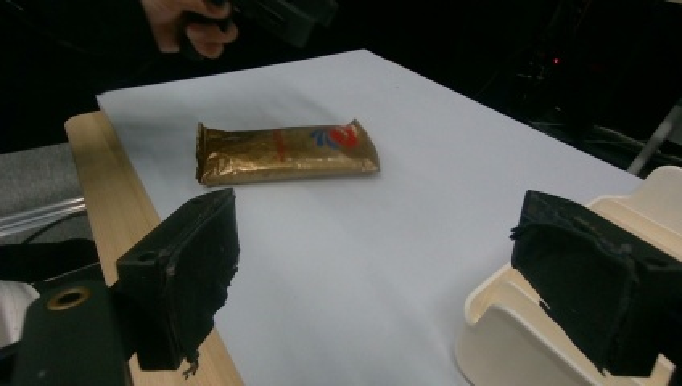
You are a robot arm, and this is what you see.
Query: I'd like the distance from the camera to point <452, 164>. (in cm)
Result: 42.2
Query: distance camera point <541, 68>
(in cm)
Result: 175.7
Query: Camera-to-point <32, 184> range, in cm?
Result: 128.9
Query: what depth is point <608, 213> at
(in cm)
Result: 30.2
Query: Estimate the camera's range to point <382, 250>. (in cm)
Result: 30.9
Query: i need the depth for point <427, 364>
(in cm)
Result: 23.2
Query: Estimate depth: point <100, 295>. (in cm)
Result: 6.1
